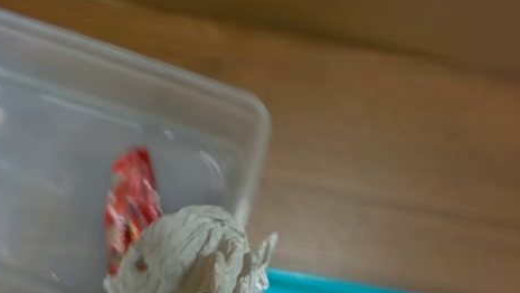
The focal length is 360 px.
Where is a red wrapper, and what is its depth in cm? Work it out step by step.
Location: (132, 211)
Endpoints: (105, 210), (160, 210)
Apparent span = 160 − 105 = 55 px
True span ≈ 4.6 cm
Distance from the camera = focal length × true span ÷ apparent span = 360 × 4.6 ÷ 55 = 30.1 cm
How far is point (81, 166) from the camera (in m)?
0.346
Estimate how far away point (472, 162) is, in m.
0.363
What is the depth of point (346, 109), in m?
0.376
